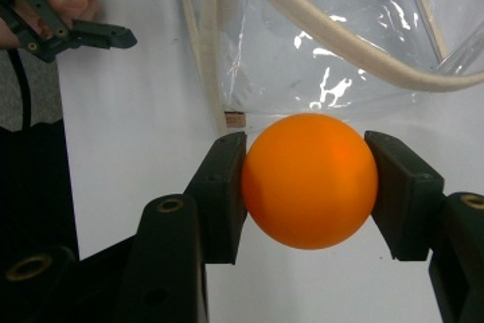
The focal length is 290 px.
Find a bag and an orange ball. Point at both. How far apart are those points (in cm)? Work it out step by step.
Bag: pixel (344, 58), depth ≈ 9.8 cm
Orange ball: pixel (309, 174), depth ≈ 8.4 cm
Gap across the image ≈ 4.0 cm
Depth gap = 9.8 − 8.4 = 1.4 cm
Total distance = √(gap across the image² + depth gap²) = √(4.0² + 1.4²) = 4.2 cm
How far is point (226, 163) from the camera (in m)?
0.086
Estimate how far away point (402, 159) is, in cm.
8.4
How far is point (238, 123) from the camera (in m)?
0.262
